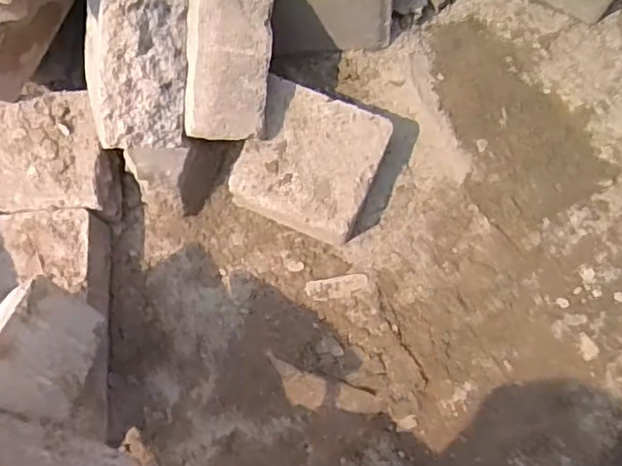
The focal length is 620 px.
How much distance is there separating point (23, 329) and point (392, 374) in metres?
0.283

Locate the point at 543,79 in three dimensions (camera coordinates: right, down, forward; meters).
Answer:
(0.214, -0.142, 0.570)

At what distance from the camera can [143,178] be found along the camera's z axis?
0.523 m

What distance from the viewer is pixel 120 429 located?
1.731ft

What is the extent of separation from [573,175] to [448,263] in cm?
13.7

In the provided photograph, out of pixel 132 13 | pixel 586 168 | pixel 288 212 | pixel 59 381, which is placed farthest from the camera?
pixel 586 168

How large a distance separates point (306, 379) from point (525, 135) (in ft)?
0.954

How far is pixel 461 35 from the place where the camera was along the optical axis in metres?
0.586

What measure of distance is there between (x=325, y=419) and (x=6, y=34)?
39.4 cm

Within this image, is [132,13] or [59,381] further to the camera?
[132,13]

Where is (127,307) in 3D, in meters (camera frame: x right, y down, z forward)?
(-0.161, 0.065, 0.550)

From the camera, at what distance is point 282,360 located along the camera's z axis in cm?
53.2

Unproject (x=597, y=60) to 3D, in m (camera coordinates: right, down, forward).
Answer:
(0.266, -0.160, 0.574)

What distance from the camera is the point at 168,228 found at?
56.1cm

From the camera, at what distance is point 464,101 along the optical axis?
57.3 centimetres

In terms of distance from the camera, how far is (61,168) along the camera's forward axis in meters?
0.516

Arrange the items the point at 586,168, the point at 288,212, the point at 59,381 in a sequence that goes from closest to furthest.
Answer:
1. the point at 59,381
2. the point at 288,212
3. the point at 586,168

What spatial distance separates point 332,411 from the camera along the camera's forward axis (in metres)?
0.515

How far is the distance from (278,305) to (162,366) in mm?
111

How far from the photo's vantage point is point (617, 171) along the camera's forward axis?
1.778 ft

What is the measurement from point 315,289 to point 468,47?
0.270 meters

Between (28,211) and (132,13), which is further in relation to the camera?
(28,211)

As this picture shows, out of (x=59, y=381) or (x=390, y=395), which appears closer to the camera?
(x=59, y=381)
